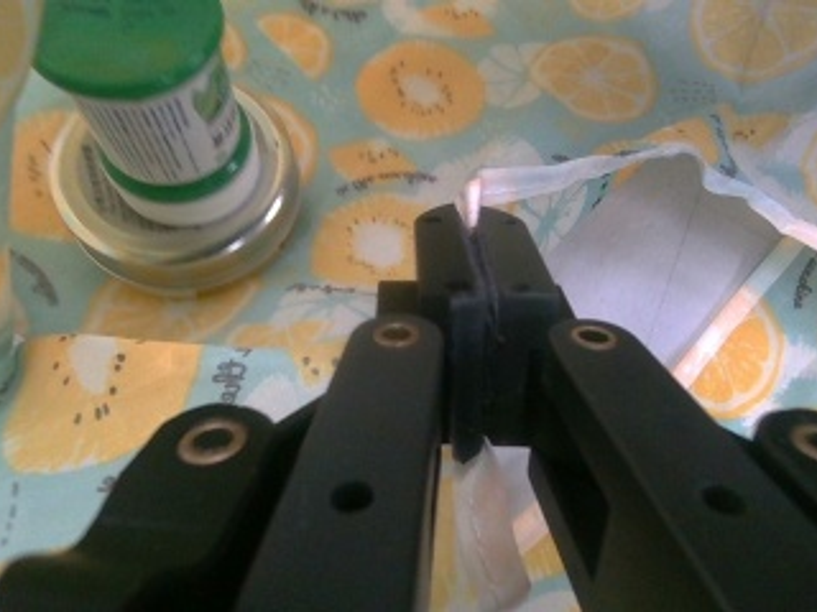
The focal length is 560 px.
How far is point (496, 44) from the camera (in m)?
0.223
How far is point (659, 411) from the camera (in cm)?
6.6
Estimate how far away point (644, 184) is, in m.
0.204
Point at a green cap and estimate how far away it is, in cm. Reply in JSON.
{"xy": [123, 47], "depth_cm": 11.4}
